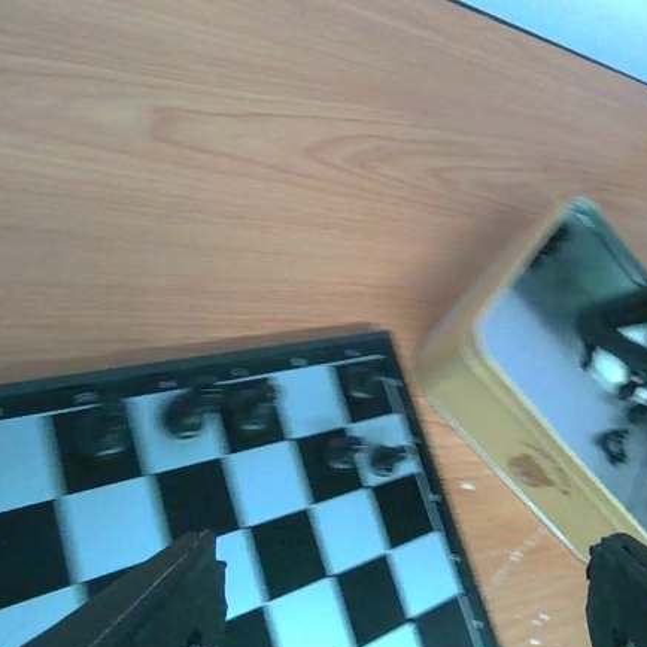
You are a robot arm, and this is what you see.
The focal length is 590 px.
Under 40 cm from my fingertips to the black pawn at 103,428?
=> yes
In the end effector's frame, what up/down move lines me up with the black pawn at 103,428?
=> 4.7 cm down
